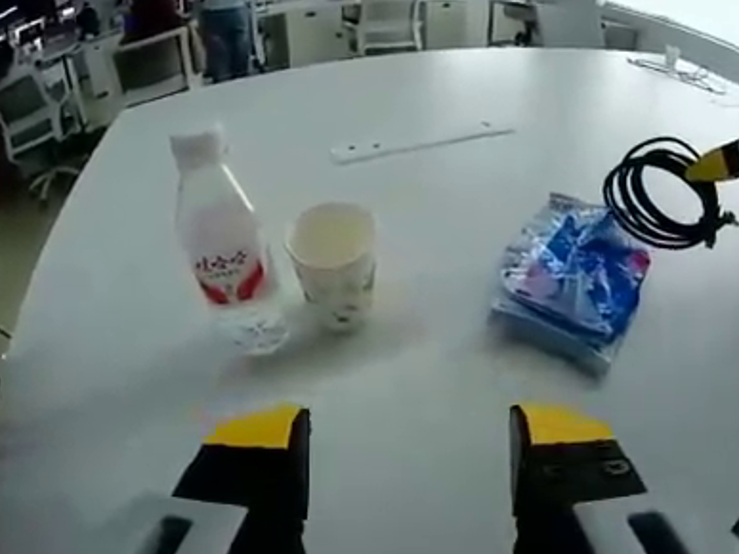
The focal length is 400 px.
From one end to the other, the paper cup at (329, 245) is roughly 3.7 inches.
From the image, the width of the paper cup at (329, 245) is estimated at 2.1 inches.
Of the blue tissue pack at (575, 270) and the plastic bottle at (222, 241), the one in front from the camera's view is the plastic bottle.
